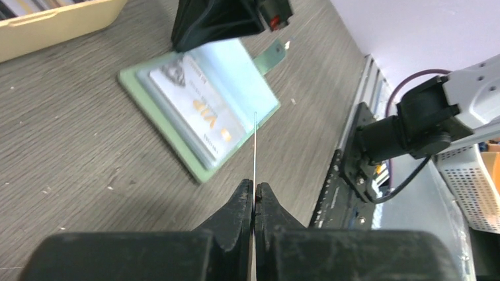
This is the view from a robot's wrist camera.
Estimate the actual length of the pale VIP card near x=196, y=101.
around 8.9 centimetres
